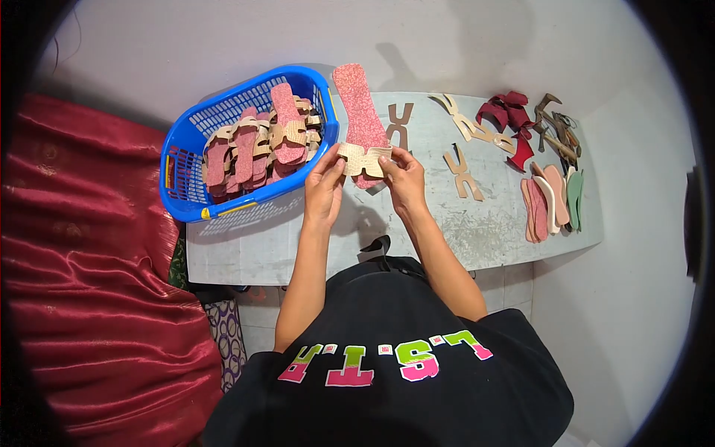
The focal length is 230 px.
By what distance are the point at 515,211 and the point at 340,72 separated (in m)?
0.756

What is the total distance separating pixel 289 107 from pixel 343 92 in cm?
22.8

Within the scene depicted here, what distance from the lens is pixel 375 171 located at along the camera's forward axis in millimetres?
428

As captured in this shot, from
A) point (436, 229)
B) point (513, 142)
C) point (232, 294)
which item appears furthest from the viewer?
point (232, 294)

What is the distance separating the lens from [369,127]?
405mm

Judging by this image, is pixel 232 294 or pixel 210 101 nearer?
pixel 210 101

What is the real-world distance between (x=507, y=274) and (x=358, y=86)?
159.1 cm

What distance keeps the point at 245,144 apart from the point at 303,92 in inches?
9.19

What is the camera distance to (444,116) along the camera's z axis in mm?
750

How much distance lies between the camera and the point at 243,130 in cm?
59.8

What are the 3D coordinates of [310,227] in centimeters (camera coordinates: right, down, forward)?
(-7.0, 0.4, 39.6)

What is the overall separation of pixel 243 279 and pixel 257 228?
0.605 feet

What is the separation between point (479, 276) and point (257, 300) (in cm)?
155.6

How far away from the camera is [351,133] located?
40.8 cm

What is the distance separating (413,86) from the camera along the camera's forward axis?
2.395ft

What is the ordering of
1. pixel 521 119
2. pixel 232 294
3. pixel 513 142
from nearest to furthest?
pixel 521 119 → pixel 513 142 → pixel 232 294

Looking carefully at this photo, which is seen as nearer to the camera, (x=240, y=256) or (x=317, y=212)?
(x=317, y=212)

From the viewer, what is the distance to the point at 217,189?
649 mm

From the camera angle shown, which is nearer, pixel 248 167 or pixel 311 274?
pixel 311 274

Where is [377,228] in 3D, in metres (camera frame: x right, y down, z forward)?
(0.083, 0.013, 0.718)

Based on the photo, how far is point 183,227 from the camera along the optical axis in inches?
30.04

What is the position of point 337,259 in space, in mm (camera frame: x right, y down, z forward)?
(-42, 108, 715)

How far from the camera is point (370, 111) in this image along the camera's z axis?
15.36 inches
